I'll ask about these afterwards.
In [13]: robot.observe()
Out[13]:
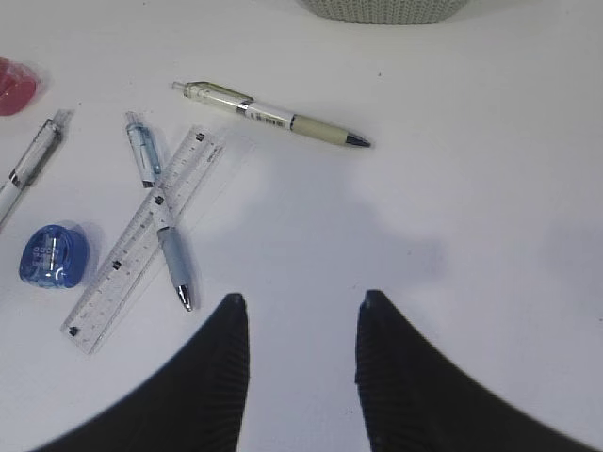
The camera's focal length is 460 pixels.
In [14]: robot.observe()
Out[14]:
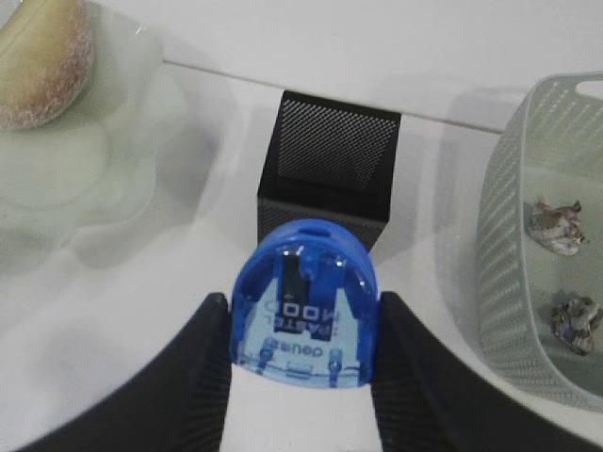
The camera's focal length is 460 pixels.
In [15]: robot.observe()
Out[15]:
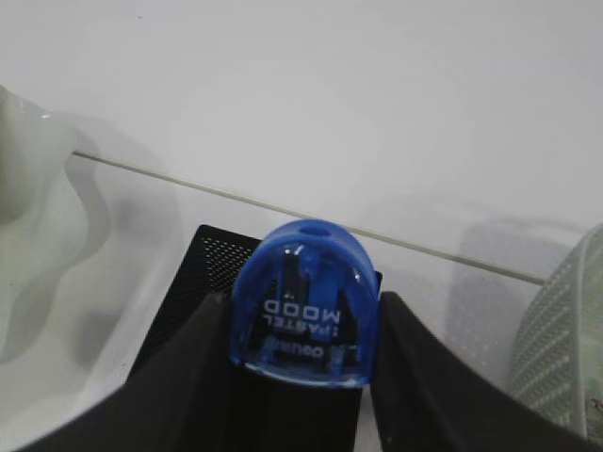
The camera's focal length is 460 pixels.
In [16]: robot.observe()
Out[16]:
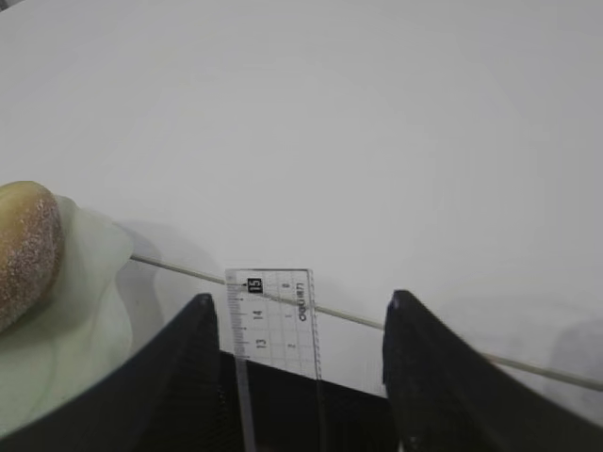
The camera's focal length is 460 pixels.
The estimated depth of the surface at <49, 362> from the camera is 28 centimeters.
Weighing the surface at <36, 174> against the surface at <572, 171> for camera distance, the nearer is the surface at <572, 171>.
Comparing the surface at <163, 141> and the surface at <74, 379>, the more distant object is the surface at <163, 141>.
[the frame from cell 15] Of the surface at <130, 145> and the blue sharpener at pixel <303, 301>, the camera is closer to the blue sharpener at pixel <303, 301>.
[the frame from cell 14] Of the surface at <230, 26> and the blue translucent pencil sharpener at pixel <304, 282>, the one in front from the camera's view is the blue translucent pencil sharpener at pixel <304, 282>.
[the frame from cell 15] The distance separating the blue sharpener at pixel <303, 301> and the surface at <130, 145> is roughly 27 centimeters.
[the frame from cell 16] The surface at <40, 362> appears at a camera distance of 28 centimeters.
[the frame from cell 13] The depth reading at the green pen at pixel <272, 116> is 31 centimeters.
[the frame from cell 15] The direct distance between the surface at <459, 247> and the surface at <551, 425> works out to 25 centimeters.
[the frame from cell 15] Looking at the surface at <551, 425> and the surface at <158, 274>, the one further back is the surface at <158, 274>.
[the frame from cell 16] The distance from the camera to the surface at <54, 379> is 28 centimeters.
